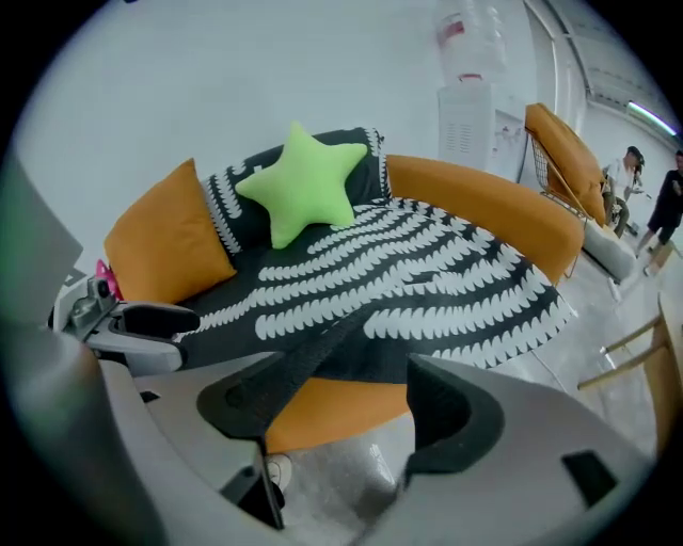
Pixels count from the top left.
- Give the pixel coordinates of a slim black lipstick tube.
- I don't see the slim black lipstick tube anywhere in the frame.
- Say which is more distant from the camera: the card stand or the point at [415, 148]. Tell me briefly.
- I can't find the card stand in this picture.
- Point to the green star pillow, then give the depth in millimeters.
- [304, 192], 406 millimetres
